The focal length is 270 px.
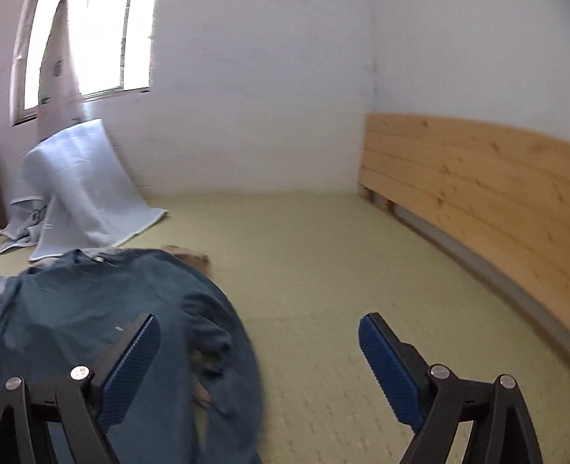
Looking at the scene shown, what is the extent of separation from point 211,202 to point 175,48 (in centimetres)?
80.6

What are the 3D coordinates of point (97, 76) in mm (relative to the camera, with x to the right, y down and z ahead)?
(-991, -867, 1022)

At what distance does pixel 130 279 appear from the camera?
51.1cm

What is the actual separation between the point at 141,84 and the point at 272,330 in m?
1.36

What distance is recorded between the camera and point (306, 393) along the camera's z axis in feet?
1.16

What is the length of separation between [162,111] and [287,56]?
0.67 m

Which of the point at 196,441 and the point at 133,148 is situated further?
the point at 133,148

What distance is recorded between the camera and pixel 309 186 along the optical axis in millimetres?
1411

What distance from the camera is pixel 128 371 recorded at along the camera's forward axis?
72 mm

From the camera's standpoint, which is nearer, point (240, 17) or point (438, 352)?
point (438, 352)

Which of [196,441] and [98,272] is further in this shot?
[98,272]

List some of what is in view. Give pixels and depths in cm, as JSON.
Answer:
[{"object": "pine plank headboard", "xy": [485, 200], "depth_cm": 63.9}, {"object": "pale blue blanket", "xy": [86, 195], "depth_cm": 79.3}, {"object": "pale yellow-green woven mat", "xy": [331, 288], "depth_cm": 62.5}]

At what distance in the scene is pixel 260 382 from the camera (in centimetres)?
36.4

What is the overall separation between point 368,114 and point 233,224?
928 millimetres

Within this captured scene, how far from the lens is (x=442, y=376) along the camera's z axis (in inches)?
2.63

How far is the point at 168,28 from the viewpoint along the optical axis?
3.160ft

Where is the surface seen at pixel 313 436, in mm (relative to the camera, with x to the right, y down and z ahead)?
(45, 269, 283)

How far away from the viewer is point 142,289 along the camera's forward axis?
48.1 cm
